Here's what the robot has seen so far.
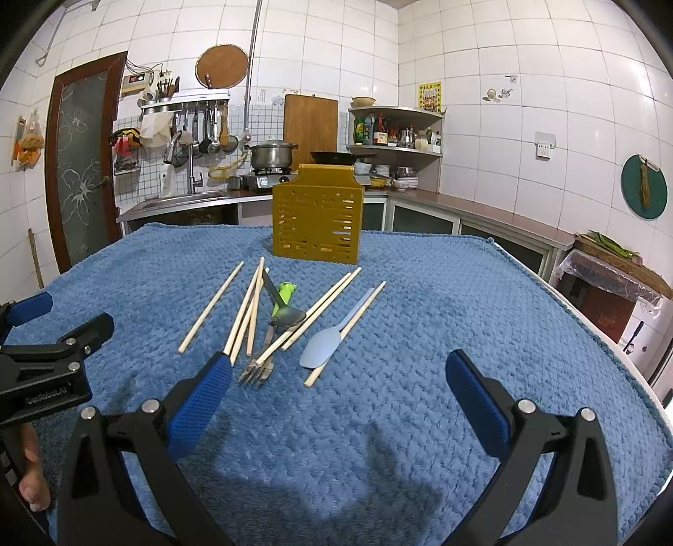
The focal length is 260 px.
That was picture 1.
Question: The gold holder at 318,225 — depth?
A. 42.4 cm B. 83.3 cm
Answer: A. 42.4 cm

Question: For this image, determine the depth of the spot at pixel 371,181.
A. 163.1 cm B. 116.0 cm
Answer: A. 163.1 cm

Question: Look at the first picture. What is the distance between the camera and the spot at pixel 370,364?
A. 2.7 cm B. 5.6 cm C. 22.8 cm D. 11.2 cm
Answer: C. 22.8 cm

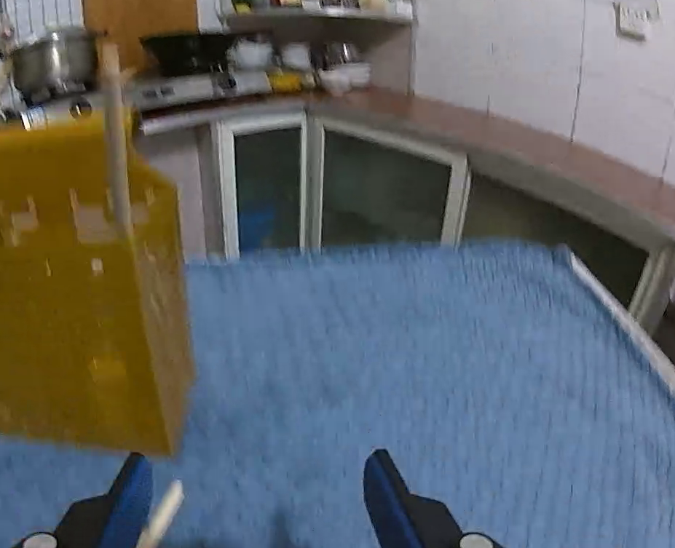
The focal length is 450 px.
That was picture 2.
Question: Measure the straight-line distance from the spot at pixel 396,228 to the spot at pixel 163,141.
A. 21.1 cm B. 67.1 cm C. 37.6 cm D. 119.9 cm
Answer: B. 67.1 cm

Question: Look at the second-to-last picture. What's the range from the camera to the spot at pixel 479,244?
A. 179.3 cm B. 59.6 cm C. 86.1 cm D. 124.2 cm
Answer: B. 59.6 cm

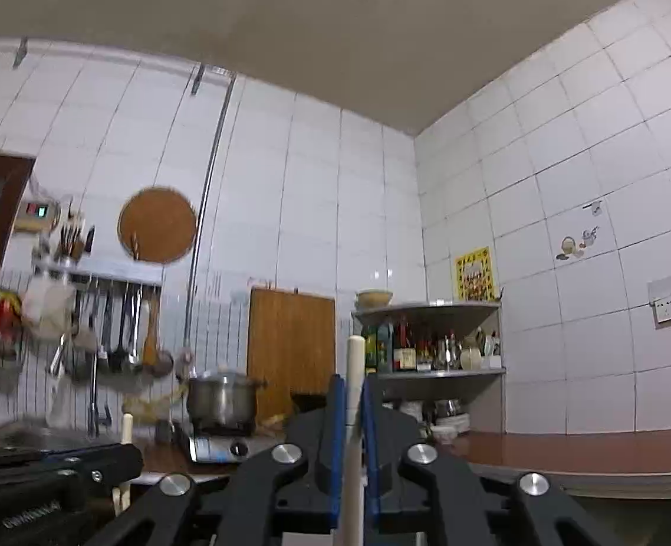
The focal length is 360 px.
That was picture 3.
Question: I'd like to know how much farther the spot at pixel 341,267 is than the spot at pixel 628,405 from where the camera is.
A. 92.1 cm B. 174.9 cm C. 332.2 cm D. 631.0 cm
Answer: A. 92.1 cm

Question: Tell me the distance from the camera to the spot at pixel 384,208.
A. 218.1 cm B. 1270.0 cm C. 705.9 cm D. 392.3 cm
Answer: A. 218.1 cm

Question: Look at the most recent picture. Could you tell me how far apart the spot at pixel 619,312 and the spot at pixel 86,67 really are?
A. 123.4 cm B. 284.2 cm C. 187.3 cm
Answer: B. 284.2 cm

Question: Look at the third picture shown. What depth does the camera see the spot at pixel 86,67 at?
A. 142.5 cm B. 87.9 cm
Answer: A. 142.5 cm

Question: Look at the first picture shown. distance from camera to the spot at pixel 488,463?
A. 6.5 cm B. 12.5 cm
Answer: B. 12.5 cm

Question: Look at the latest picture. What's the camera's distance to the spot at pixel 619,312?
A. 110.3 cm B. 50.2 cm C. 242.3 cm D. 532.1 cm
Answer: A. 110.3 cm

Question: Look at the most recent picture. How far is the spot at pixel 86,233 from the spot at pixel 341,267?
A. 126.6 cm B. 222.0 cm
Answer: A. 126.6 cm

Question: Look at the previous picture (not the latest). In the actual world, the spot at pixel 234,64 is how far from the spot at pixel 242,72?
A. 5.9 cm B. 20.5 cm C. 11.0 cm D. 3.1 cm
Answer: B. 20.5 cm

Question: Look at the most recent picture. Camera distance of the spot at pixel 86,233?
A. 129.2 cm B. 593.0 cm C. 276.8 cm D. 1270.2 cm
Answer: A. 129.2 cm

